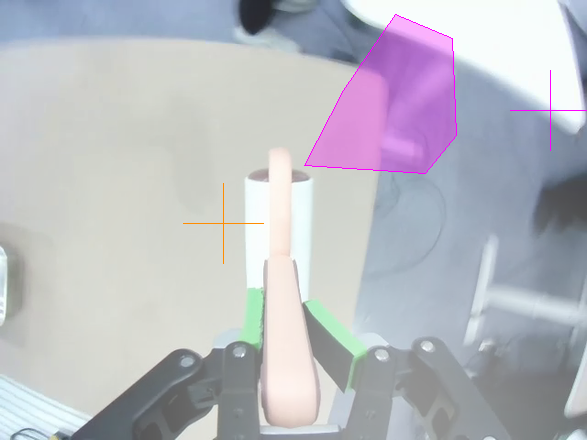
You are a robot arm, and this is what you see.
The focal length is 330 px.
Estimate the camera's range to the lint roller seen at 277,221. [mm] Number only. 171
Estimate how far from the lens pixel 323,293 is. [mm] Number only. 444
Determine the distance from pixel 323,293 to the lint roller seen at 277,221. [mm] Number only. 293
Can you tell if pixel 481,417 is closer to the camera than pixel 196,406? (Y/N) Y
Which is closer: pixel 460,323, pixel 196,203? pixel 196,203
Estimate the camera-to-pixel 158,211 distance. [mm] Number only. 425
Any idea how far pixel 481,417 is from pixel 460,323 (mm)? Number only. 1524
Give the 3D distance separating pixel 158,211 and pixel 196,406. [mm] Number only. 370
